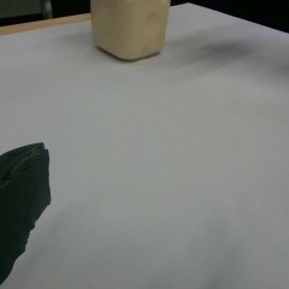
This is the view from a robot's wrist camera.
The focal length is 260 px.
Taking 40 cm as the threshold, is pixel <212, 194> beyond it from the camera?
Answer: nope
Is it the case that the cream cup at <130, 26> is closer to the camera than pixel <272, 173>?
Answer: nope
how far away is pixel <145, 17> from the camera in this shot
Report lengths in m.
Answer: That's 0.319 m.
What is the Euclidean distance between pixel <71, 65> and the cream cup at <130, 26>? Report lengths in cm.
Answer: I get 8.7 cm.
